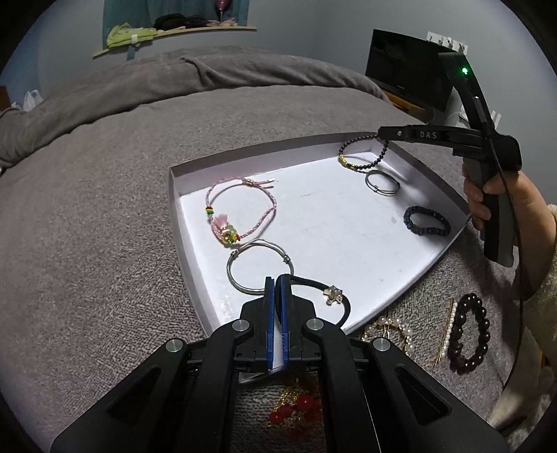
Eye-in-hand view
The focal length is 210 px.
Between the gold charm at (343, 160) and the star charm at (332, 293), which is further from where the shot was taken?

The gold charm.

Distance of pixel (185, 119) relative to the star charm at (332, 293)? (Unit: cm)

Around 40.9 centimetres.

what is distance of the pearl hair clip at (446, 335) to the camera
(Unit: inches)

Around 4.7 inches.

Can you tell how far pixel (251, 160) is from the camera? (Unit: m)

Around 0.221 metres.

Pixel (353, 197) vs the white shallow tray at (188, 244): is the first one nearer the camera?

No.

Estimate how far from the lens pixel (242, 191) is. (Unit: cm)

Around 21.3 centimetres.

